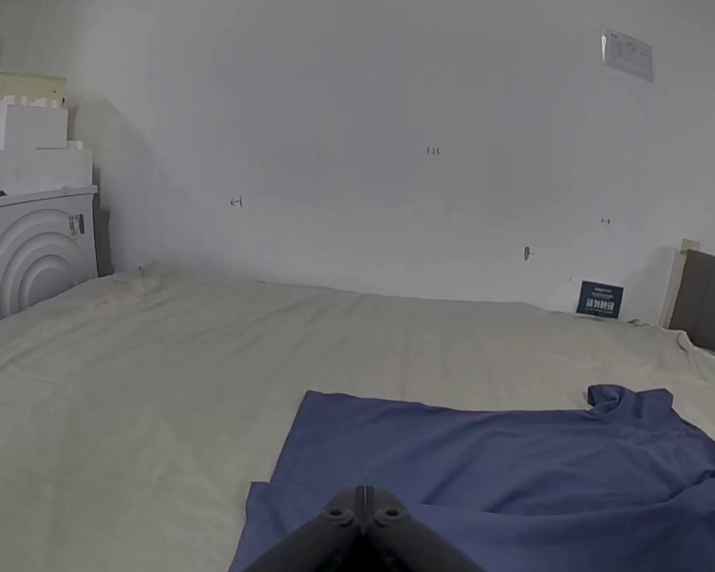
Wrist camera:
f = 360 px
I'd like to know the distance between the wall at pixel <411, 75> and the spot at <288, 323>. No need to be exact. That's roughly 849 millimetres.
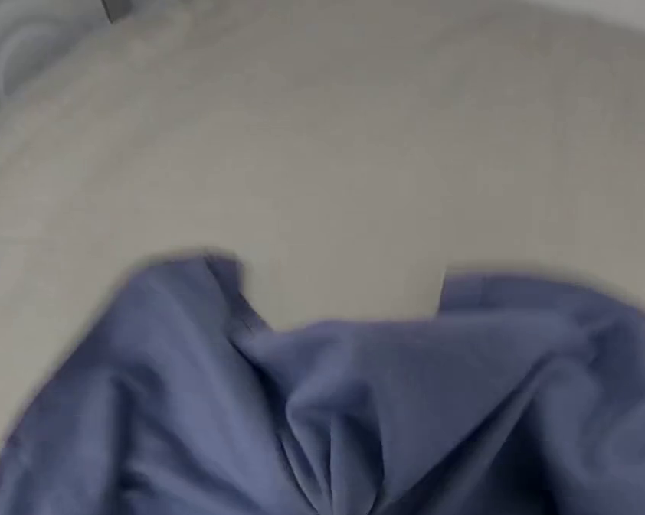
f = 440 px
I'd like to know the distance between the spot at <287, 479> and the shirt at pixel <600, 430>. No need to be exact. That's roughly 109 millimetres.
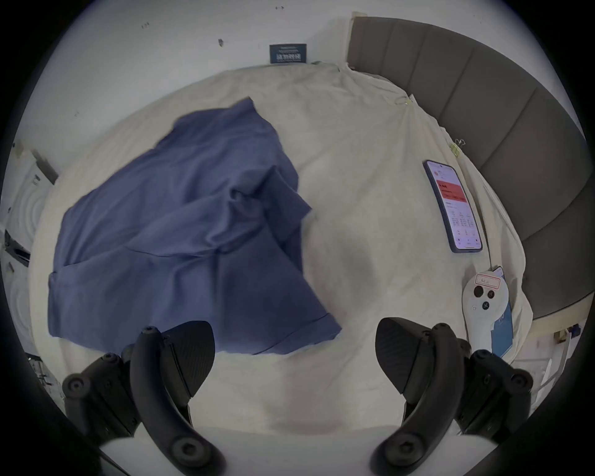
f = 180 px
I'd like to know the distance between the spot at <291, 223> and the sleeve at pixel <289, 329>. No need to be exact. That's roughly 100 millimetres.
